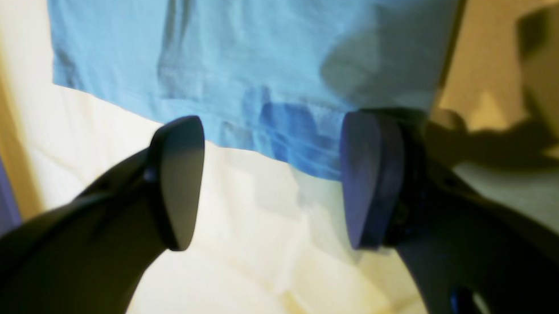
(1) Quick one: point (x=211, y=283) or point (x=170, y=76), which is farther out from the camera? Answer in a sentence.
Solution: Of point (x=170, y=76) and point (x=211, y=283), the more distant from the viewpoint is point (x=211, y=283).
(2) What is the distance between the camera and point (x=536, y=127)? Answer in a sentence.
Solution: In this image, the depth of point (x=536, y=127) is roughly 99 mm.
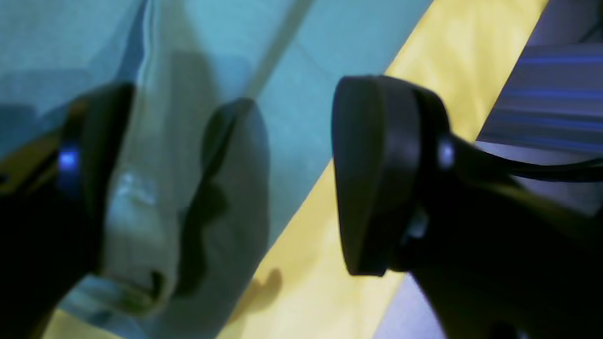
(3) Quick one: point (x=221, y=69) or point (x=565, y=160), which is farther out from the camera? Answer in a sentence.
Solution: Of point (x=565, y=160) and point (x=221, y=69), the more distant from the viewpoint is point (x=565, y=160).
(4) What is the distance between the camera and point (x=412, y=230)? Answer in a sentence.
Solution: In this image, the depth of point (x=412, y=230) is roughly 94 mm.
